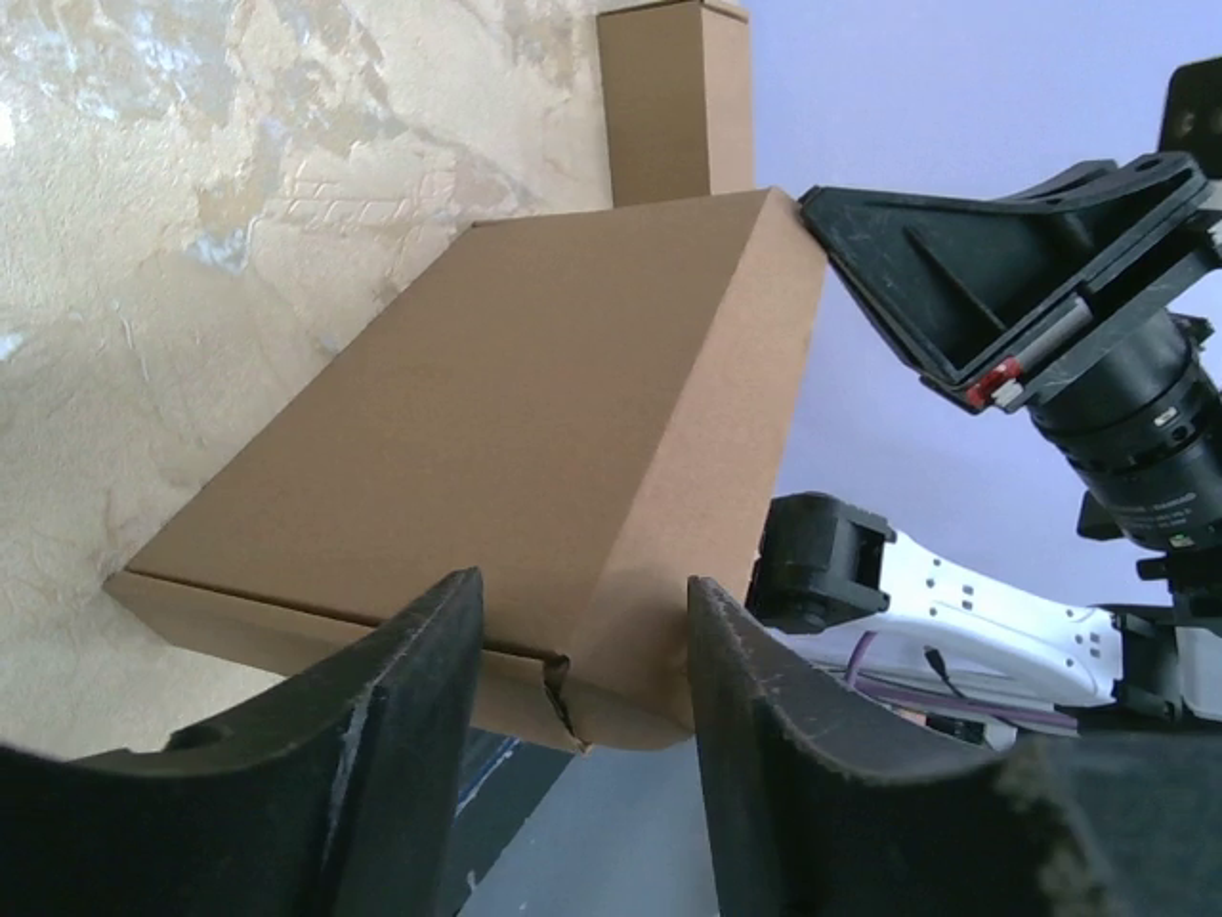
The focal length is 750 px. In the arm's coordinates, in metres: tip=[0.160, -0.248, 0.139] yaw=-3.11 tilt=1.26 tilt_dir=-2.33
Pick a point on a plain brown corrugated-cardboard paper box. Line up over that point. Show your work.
Plain brown corrugated-cardboard paper box: at (558, 419)
Going straight down, the gripper lands at: (387, 562)
Offset right in the image ≈ 0.038 m
Offset up in the image ≈ 0.032 m
Image right, in the arm's axes = (cos(yaw), sin(yaw)) = (cos(-3.11), sin(-3.11)) = (-1.000, -0.032)
Image up, in the arm's axes = (-sin(yaw), cos(yaw)) = (0.032, -1.000)
Move = offset right × image right + offset up × image up = 0.038 × (-1.000, -0.032) + 0.032 × (0.032, -1.000) = (-0.037, -0.033) m
Goal = tip + move = (0.160, -0.248) + (-0.037, -0.033) = (0.123, -0.281) m
Length of the move = √((-0.037)² + (-0.033)²) = 0.050 m
Lined up to begin with (within 0.02 m)? 0.050 ≥ 0.02, so no
